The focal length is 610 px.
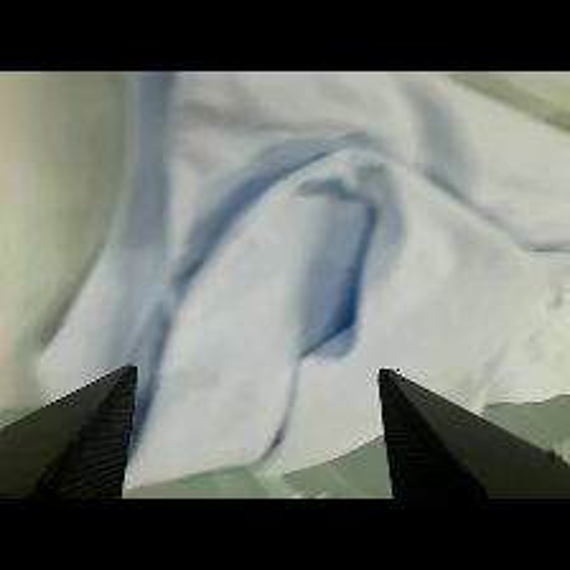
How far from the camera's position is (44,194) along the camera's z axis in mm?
184

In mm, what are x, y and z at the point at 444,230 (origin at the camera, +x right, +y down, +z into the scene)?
(90, -32, 307)

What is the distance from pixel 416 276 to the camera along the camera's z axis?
0.312 m

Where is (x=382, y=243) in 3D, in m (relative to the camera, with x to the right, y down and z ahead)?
(0.055, -0.024, 0.285)

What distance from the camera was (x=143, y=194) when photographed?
0.202 metres

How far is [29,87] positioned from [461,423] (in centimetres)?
14.3

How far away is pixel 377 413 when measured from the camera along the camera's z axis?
0.352m

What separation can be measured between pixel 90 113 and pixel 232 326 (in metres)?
0.109

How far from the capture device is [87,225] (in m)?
0.196

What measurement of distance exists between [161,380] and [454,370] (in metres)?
0.208

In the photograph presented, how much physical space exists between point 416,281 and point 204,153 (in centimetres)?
15.2

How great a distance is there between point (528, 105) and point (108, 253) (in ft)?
0.710

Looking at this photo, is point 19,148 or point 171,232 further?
point 171,232

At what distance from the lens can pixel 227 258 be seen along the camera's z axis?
0.775 ft

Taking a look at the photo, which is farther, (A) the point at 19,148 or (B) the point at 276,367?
(B) the point at 276,367

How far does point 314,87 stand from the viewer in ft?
0.718

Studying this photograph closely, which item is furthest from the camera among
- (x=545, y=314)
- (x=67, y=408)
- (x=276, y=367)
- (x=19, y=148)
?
(x=545, y=314)

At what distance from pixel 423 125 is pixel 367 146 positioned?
0.103 ft

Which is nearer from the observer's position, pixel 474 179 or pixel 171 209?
pixel 171 209

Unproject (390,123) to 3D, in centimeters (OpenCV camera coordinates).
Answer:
(5.1, -7.0, 25.0)

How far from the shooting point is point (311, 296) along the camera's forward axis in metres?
0.274

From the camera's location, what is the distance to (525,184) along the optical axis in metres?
0.329

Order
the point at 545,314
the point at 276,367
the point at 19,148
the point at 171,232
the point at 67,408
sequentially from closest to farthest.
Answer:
the point at 67,408, the point at 19,148, the point at 171,232, the point at 276,367, the point at 545,314
